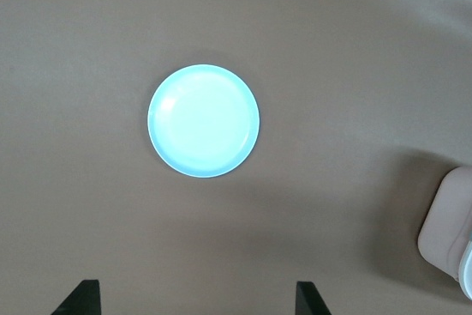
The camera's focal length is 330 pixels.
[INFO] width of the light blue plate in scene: 18.8cm
